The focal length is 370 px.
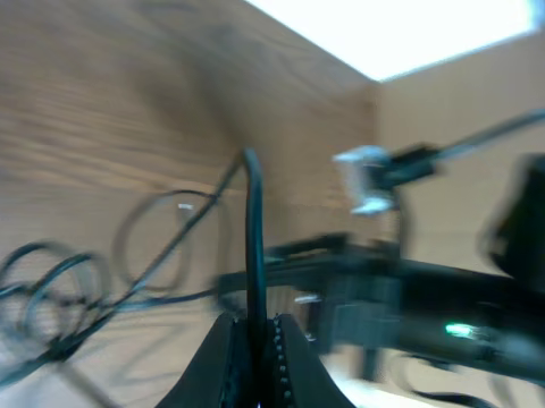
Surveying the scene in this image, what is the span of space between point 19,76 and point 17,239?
0.556ft

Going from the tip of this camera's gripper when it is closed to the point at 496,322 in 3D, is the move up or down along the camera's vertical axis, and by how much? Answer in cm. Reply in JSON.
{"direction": "down", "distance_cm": 3.0}

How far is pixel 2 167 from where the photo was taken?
35.3 cm

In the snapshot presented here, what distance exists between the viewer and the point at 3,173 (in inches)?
13.92

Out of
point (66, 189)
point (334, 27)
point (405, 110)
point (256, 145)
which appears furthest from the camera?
point (405, 110)

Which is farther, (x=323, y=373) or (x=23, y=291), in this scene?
(x=23, y=291)

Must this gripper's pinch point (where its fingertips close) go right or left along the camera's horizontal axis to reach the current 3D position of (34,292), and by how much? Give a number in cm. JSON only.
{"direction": "left", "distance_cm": 24.1}

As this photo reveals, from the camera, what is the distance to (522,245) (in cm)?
18.8

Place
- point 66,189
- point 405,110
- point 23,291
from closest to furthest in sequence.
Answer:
point 23,291 < point 66,189 < point 405,110

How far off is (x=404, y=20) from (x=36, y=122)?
0.681 meters

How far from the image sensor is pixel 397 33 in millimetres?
778

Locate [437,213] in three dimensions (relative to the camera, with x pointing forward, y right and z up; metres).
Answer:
(0.885, 0.388, -0.023)

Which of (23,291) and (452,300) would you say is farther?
(23,291)

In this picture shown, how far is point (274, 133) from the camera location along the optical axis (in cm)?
67.7

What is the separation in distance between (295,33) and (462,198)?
519 mm

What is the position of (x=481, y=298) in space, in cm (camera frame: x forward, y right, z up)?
(20.7, 11.5, -5.2)

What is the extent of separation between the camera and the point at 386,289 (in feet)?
0.659

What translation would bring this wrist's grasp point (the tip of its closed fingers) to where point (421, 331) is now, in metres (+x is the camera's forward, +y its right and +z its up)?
(0.114, 0.088, -0.038)

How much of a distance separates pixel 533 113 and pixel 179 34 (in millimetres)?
711

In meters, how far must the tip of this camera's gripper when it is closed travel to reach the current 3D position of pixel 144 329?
0.416

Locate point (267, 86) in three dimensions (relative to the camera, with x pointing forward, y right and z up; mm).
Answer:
(671, -10, 214)

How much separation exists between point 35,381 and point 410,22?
0.839 metres

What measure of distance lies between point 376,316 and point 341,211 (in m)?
0.649

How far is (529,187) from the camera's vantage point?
7.27 inches

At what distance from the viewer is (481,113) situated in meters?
0.831

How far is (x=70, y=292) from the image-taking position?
395 mm

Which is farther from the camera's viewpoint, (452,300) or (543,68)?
(543,68)
